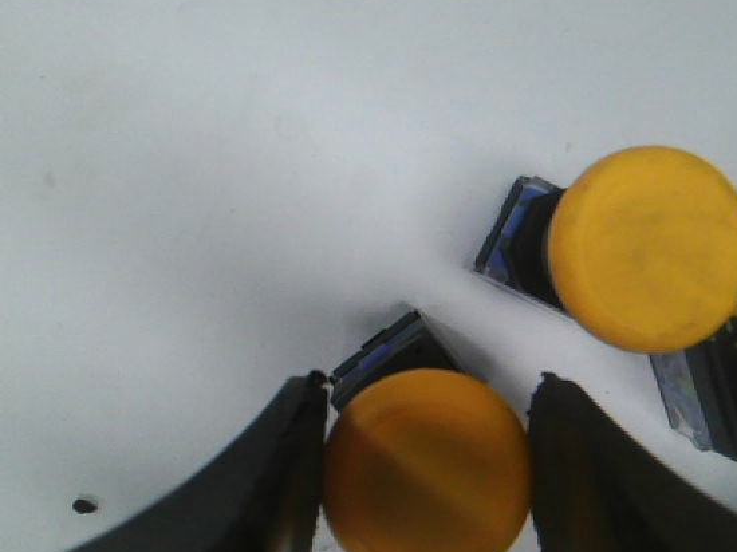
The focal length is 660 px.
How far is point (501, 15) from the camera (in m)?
0.195
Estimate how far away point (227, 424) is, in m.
0.187
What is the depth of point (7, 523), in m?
0.181
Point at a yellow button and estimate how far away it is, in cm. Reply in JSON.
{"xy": [426, 474], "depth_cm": 11.6}
